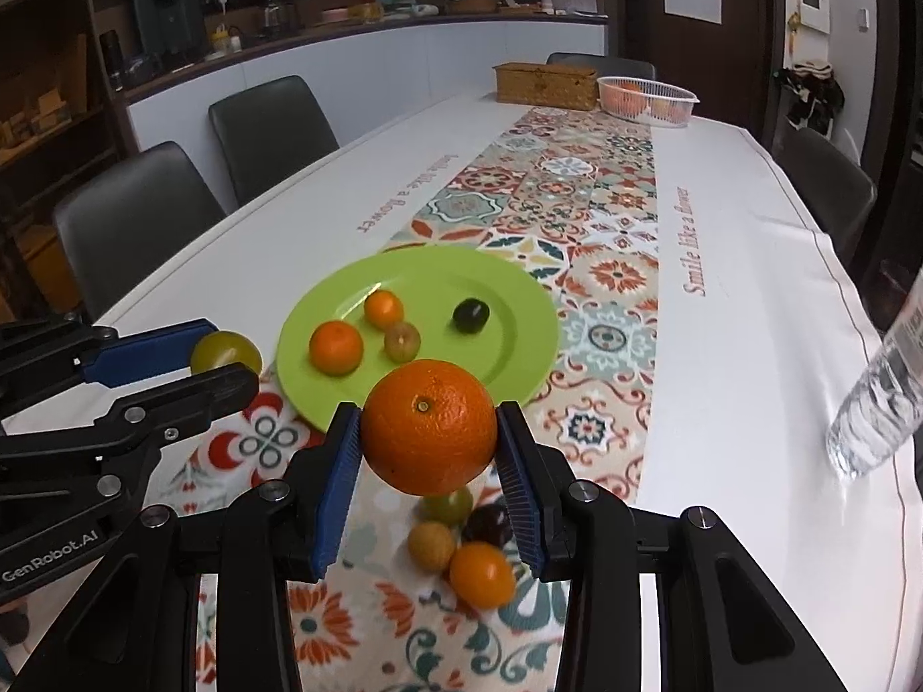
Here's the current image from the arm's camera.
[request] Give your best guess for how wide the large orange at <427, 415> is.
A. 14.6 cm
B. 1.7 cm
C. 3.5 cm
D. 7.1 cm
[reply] C
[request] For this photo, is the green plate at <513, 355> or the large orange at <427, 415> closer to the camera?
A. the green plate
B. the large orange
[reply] B
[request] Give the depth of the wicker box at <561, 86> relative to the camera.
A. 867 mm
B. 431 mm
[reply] A
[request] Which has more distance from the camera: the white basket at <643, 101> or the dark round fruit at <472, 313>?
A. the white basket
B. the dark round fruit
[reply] A
